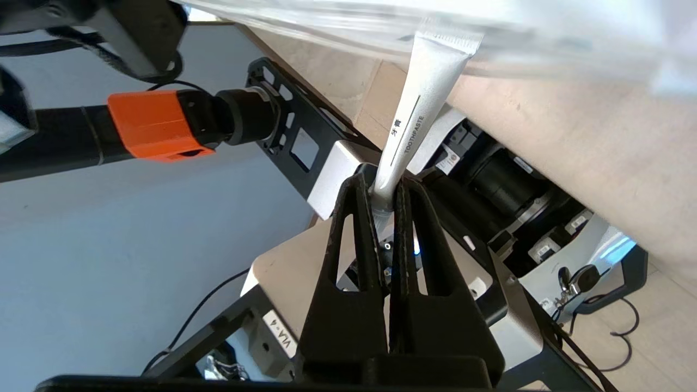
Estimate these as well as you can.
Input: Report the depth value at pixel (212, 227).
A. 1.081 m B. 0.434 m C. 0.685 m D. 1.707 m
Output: A
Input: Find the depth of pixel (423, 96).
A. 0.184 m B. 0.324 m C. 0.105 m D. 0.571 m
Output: C
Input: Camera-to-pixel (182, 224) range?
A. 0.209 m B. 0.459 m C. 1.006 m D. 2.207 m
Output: C
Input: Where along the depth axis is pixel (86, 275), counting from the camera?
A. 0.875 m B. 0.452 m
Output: A
